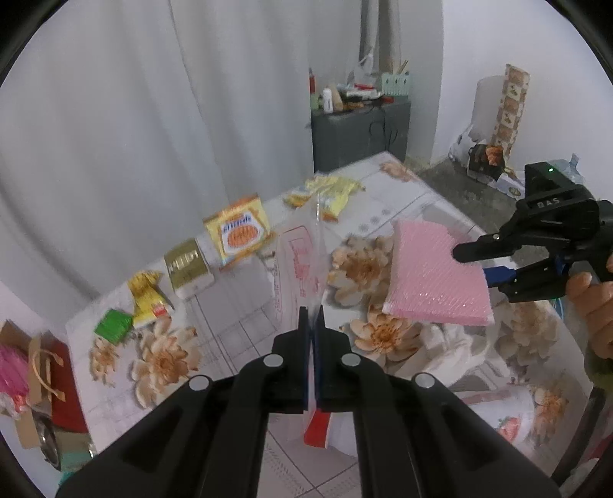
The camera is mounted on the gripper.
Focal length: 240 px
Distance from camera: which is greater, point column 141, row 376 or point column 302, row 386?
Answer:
point column 141, row 376
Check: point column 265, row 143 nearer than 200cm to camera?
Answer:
yes
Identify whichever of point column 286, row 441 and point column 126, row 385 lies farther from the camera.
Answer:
point column 126, row 385
